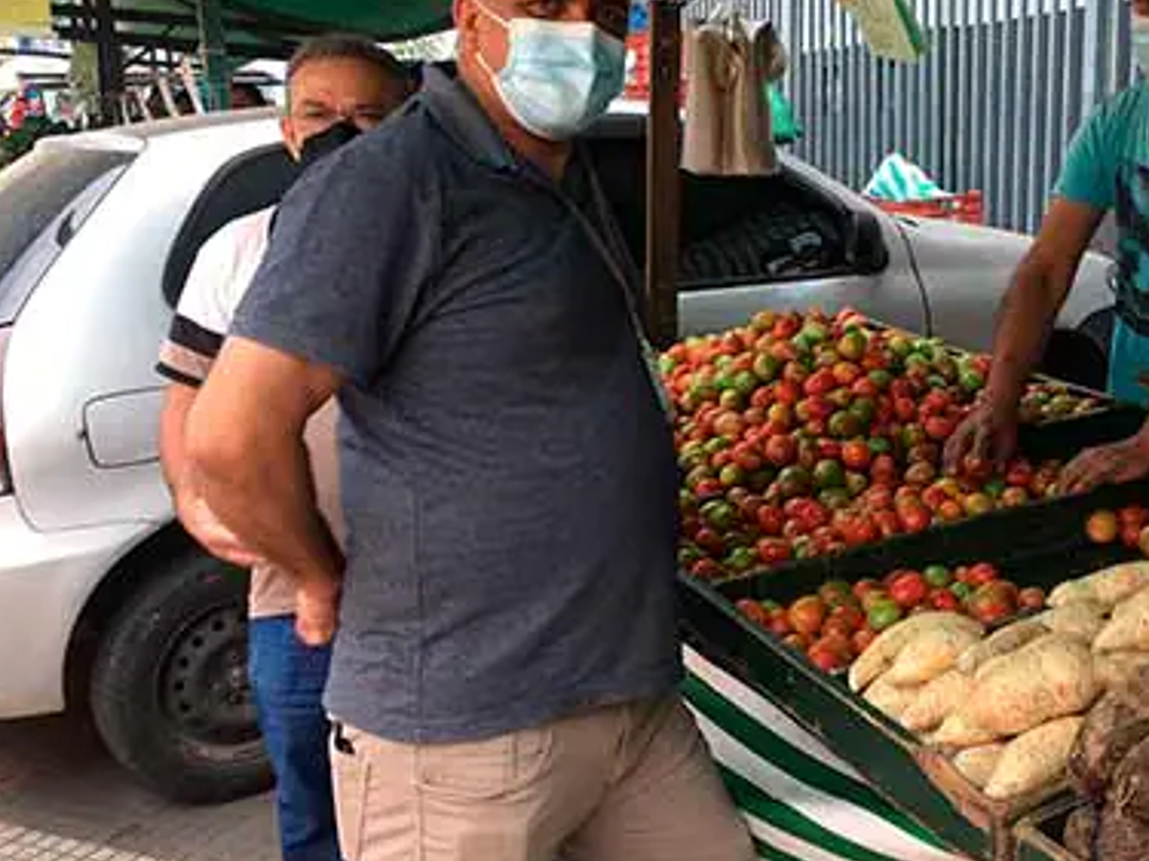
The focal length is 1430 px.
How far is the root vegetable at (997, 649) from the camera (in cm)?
207.5
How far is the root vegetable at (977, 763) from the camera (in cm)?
183.3
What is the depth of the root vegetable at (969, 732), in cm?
188.8
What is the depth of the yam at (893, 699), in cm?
205.9
